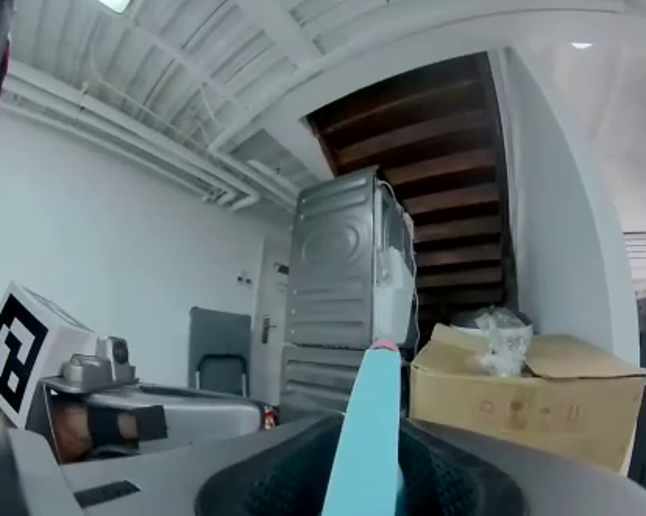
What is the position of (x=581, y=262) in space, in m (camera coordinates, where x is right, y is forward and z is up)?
(0.915, 0.544, 0.026)

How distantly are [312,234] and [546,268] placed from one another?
1302 millimetres

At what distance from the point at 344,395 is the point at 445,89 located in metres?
1.812

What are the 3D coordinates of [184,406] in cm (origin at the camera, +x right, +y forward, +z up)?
(-8.3, 11.4, -7.9)

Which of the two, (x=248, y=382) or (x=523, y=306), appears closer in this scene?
(x=523, y=306)

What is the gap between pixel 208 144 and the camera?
6.704 ft

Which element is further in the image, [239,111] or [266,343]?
[266,343]

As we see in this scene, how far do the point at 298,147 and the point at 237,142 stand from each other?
49.0 cm

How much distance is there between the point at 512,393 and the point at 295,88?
70.70 inches

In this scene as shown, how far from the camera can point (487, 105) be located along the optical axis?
1212 mm

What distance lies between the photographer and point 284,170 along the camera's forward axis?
2445 mm

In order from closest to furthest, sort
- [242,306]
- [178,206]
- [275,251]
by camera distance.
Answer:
1. [178,206]
2. [242,306]
3. [275,251]

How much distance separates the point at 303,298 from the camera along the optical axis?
1.089m

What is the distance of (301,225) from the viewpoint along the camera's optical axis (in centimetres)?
123.8

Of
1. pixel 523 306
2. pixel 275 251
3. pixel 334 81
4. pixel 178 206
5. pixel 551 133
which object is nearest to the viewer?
pixel 551 133

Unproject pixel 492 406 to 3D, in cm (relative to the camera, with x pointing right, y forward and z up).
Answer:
(33.5, 33.7, -29.7)

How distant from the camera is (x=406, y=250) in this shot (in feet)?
3.964

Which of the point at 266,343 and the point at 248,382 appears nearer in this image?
the point at 248,382

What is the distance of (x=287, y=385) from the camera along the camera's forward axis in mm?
1007

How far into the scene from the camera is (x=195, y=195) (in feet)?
7.708

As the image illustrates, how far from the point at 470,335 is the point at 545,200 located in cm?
85.6

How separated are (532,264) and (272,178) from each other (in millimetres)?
2231

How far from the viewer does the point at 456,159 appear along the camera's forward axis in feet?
4.999
